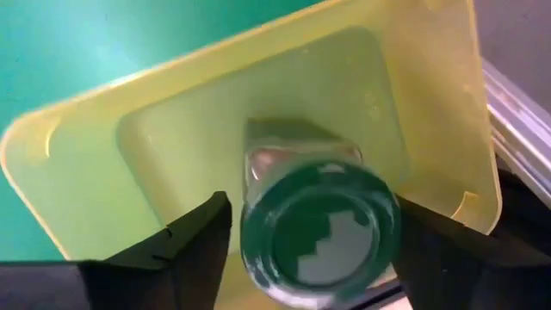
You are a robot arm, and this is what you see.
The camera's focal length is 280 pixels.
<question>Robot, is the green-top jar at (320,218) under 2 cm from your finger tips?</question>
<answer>nope</answer>
